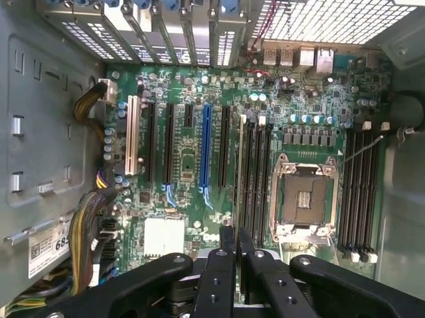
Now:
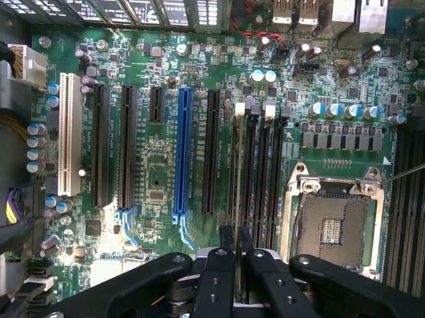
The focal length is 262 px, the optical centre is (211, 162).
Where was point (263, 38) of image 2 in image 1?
[258, 73]
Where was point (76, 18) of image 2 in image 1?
[137, 60]
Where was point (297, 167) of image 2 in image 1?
[281, 157]
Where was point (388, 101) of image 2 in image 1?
[340, 113]
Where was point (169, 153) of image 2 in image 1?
[196, 147]
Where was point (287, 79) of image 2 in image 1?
[273, 99]
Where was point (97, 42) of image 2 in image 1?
[150, 74]
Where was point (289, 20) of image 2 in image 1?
[274, 62]
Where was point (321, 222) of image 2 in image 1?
[297, 193]
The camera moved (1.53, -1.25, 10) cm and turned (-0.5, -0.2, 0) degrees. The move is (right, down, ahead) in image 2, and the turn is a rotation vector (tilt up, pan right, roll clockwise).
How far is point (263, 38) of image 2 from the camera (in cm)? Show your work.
Same point in image 1: (258, 73)
Lens distortion: small
Without the rotation = (258, 73) rotated by (0.5, 0.2, 0) degrees = (259, 70)
Shift in y = 70 - 38 = 32 px
Pixels from centre = 70 - 162 = -92 px
Depth = (focal length * move down - pixels from centre * move ahead) / shift = (262 * (-1.25) - (-92) * 10) / 32 = (-327.5 - (-920)) / 32 = 592.5 / 32 = 18.5 cm
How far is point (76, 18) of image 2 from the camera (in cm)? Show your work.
Same point in image 1: (137, 60)
Lens distortion: small
Without the rotation = (137, 60) rotated by (0.5, 0.2, 0) degrees = (138, 57)
Shift in x = 138 - 76 = 62 px
Pixels from centre = 138 - 211 = -73 px
Depth = (focal length * move right - pixels from centre * move ahead) / shift = (262 * 1.53 - (-73) * 10) / 62 = (400.86 - (-730)) / 62 = 1130.86 / 62 = 18.2 cm
